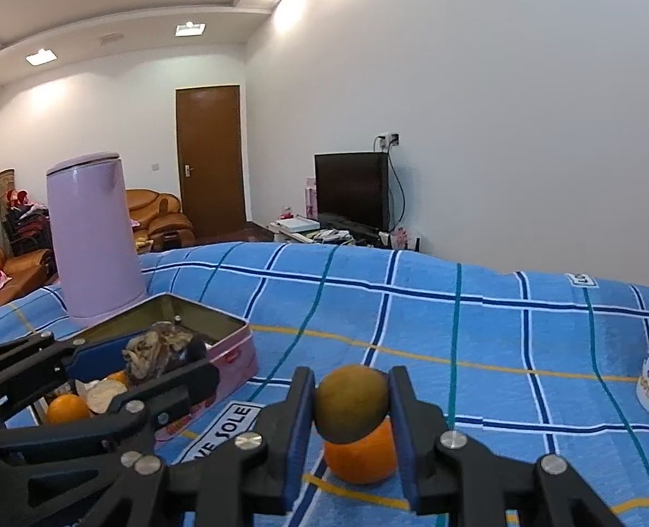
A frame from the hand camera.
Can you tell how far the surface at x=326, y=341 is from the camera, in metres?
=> 0.323
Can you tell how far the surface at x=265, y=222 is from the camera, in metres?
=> 4.083
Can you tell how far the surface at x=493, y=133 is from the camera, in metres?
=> 1.237
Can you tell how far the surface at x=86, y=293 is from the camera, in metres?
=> 0.378
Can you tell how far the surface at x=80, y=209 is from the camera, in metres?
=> 0.353
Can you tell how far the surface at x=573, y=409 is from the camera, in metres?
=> 0.194
